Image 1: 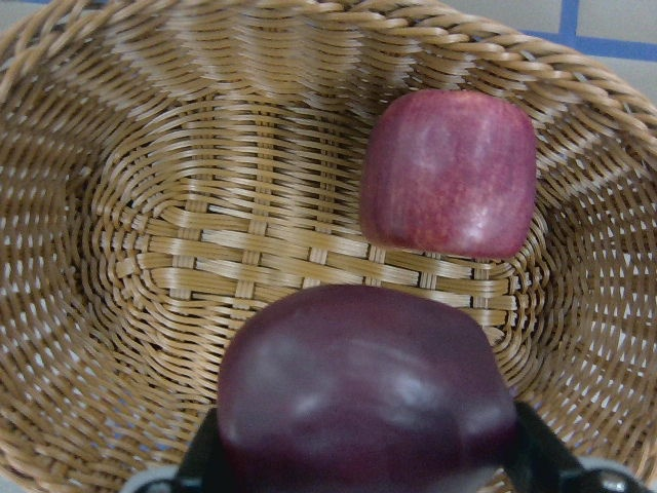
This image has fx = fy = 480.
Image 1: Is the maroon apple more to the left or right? right
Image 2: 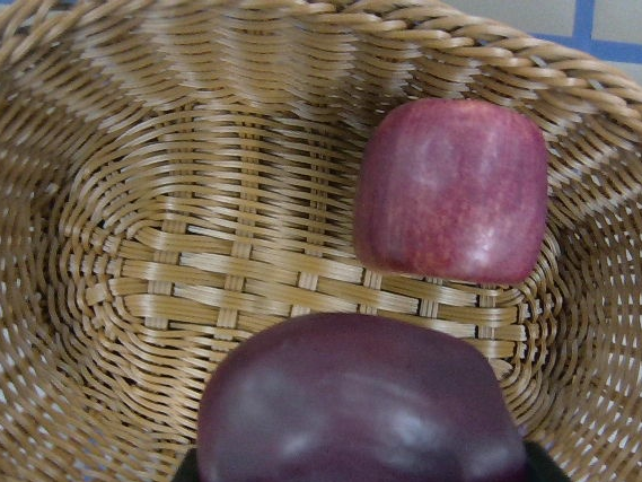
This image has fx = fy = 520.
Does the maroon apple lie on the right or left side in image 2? right
